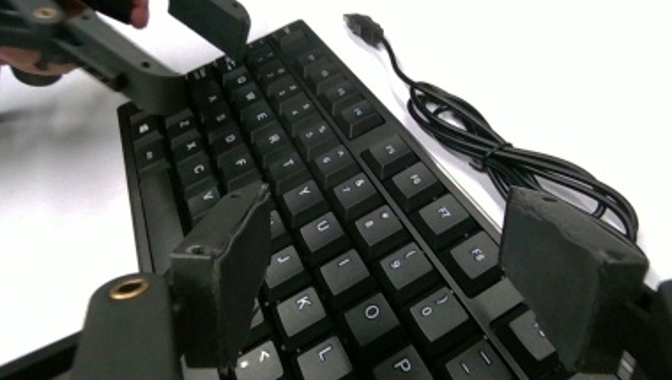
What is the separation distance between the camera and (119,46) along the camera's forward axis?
5.21 inches

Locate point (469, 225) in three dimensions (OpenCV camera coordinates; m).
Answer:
(0.047, 0.012, 0.135)

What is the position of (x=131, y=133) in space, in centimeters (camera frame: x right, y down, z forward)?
(-11.2, -3.1, 21.3)

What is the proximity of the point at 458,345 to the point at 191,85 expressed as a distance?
197 mm

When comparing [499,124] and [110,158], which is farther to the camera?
[110,158]

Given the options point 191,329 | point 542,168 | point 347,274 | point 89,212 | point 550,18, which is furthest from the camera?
point 550,18

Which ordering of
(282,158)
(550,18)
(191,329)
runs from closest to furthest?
(191,329) → (282,158) → (550,18)

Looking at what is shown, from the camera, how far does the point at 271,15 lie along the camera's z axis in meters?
0.29

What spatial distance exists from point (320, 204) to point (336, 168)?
0.057ft

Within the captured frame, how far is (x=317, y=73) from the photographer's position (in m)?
0.20

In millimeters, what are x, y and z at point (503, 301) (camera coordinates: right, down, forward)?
(52, 35, 118)

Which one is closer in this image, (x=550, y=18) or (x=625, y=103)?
(x=625, y=103)

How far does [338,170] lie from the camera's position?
0.16 meters

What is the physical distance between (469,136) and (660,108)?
0.303ft

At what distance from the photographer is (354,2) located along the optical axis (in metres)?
0.28

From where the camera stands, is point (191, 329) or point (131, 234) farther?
point (131, 234)

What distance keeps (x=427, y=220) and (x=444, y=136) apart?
5.6cm

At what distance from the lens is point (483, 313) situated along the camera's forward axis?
11.8 centimetres

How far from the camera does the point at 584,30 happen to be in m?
0.21

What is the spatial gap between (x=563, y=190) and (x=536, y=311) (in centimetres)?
9.3

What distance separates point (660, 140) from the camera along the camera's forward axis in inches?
6.37

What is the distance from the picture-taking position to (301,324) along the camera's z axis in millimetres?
127

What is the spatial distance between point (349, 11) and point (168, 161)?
0.559 ft
